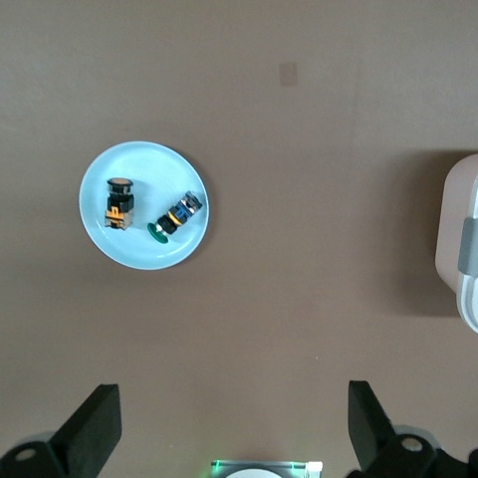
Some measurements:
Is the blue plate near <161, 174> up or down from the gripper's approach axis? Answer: Up.
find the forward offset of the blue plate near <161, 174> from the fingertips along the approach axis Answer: Around 15.9 inches.
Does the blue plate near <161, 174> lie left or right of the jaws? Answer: Left.
